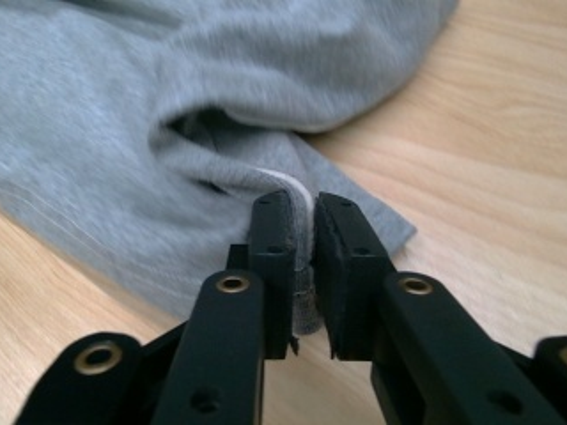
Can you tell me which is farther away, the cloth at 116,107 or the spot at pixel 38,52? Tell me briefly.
The spot at pixel 38,52 is the more distant one.

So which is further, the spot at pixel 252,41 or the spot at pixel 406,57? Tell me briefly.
The spot at pixel 406,57 is deeper.

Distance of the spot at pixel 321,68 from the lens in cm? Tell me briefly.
Maybe 15.5 cm.

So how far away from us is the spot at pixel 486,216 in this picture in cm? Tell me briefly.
It's 15.1 cm away.

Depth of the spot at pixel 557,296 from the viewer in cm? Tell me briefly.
I'd estimate 13.5 cm.

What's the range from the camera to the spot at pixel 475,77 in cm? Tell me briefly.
Its depth is about 18.8 cm.

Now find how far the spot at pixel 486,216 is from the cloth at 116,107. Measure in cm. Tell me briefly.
The distance is about 16.2 cm.

